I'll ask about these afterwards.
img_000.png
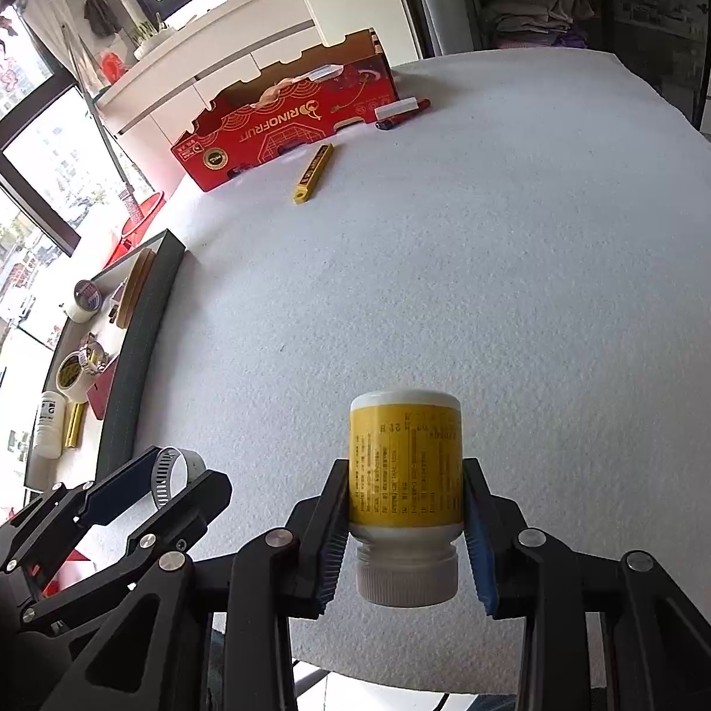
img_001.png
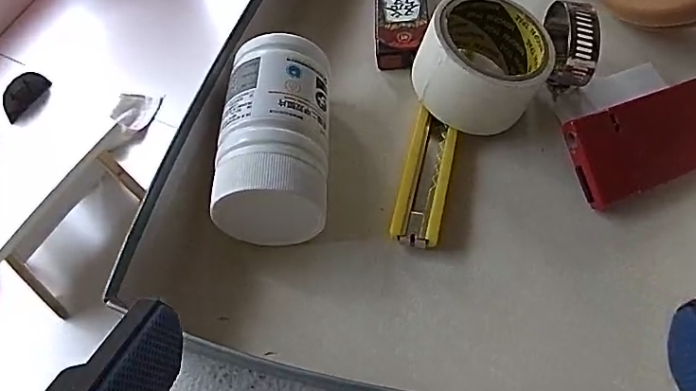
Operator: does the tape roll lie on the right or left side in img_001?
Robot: right
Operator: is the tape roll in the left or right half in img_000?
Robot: left
